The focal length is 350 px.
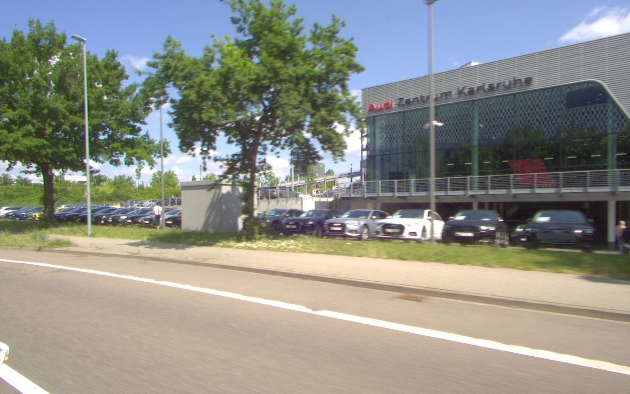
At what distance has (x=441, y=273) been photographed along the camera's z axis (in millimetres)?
7602

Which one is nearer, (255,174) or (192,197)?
(255,174)

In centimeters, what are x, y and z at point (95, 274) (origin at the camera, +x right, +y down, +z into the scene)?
(-533, 181, 857)

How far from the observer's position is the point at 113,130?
28.5 m

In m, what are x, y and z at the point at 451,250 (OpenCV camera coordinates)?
(3.60, 1.36, 9.19)

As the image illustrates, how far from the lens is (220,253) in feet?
37.5

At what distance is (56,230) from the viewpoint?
2212 cm

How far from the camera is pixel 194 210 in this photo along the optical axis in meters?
19.8

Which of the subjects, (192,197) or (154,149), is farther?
(154,149)

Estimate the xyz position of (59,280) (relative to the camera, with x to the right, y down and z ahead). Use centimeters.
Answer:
(-571, 179, 790)

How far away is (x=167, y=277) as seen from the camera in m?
8.09

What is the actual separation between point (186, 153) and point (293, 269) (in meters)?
6.52

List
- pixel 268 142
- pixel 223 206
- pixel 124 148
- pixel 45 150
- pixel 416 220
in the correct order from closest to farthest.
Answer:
pixel 416 220 < pixel 268 142 < pixel 223 206 < pixel 45 150 < pixel 124 148

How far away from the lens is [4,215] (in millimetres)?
35601

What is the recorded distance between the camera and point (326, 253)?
10.7 metres

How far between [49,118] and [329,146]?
1842 cm

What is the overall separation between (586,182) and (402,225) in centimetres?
1728

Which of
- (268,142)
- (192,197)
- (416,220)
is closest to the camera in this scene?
(416,220)

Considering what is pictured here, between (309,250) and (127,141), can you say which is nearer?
(309,250)

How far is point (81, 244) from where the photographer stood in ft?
49.8

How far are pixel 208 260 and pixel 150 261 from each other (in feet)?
6.55

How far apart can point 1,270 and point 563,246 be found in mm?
15678

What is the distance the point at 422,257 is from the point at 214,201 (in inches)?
502
